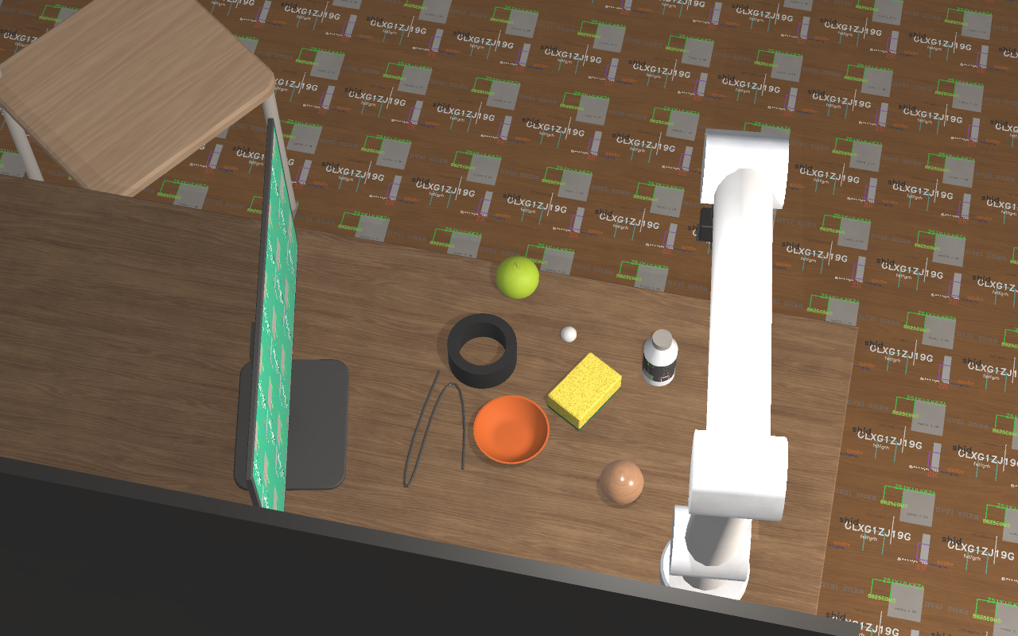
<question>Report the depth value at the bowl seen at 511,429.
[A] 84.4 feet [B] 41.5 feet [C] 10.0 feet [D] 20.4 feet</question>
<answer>[C] 10.0 feet</answer>
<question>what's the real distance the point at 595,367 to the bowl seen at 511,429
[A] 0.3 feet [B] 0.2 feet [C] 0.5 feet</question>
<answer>[C] 0.5 feet</answer>
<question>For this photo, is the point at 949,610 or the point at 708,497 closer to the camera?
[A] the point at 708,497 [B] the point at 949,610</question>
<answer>[A] the point at 708,497</answer>
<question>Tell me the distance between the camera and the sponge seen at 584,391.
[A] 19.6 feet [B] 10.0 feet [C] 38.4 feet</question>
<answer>[B] 10.0 feet</answer>
